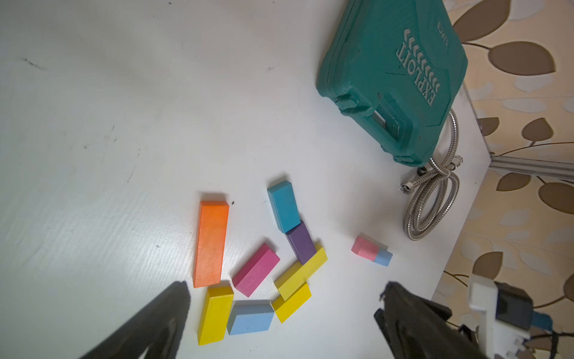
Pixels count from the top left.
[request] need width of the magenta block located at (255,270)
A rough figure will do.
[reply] Roughly 3 cm.
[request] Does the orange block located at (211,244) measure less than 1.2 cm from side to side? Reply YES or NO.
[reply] NO.
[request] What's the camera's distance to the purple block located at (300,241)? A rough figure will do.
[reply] Roughly 29 cm.
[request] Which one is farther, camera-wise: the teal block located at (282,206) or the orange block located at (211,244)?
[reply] The teal block.
